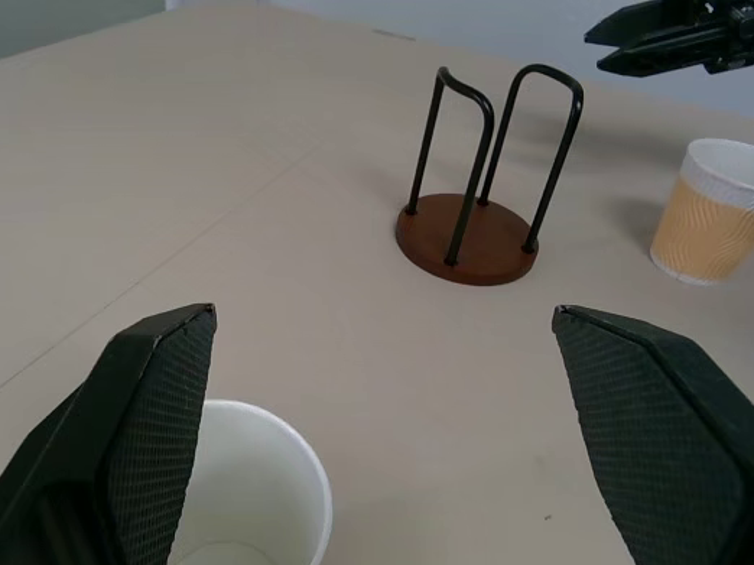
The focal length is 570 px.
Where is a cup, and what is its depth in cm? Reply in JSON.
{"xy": [730, 194], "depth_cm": 34.8}
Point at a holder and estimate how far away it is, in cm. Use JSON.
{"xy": [491, 249], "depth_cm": 39.9}
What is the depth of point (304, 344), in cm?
33.4
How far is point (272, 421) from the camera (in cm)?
19.1
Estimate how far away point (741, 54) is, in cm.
38.3
